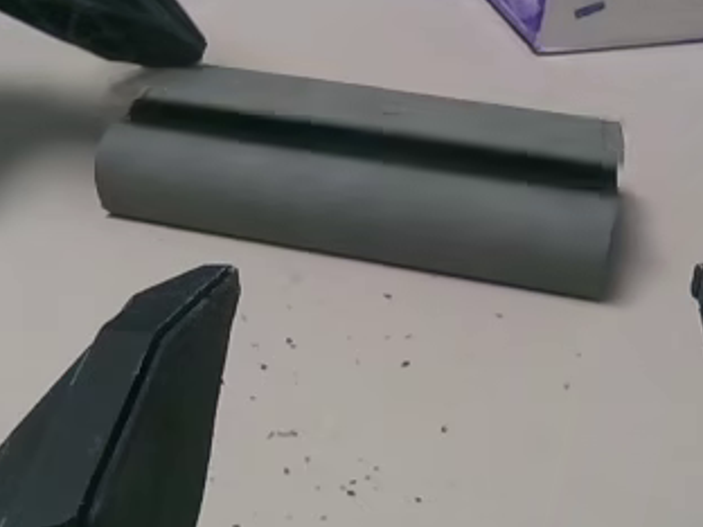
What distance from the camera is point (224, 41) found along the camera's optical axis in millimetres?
377

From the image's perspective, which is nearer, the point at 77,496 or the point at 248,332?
the point at 77,496

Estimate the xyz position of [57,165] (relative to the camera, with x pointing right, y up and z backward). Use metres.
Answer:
(-0.097, 0.033, -0.294)

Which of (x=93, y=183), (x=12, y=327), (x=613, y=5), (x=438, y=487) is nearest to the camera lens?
(x=438, y=487)

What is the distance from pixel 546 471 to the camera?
7.80 inches

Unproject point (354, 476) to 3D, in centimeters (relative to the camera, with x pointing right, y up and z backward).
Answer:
(0.1, -4.6, -19.6)

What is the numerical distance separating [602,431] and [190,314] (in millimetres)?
132

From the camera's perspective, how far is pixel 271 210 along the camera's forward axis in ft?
0.848

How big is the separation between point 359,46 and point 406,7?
5.2 cm

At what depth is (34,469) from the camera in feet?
0.272

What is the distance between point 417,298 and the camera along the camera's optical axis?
0.804 ft

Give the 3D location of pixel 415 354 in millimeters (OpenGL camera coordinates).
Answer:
(17, -23, -227)

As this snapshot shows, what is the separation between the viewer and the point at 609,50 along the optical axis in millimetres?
381

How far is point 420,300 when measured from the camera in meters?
0.244

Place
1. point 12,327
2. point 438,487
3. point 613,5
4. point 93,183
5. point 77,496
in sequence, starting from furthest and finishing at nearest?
point 613,5 > point 93,183 > point 12,327 > point 438,487 > point 77,496

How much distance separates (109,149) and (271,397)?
0.098m

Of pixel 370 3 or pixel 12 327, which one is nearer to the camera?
pixel 12 327

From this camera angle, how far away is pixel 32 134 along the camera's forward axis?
0.310 m

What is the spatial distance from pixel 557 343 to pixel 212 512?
98 mm

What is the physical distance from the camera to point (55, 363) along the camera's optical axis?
22.0cm

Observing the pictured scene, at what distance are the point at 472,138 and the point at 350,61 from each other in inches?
4.81

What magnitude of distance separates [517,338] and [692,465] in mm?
53
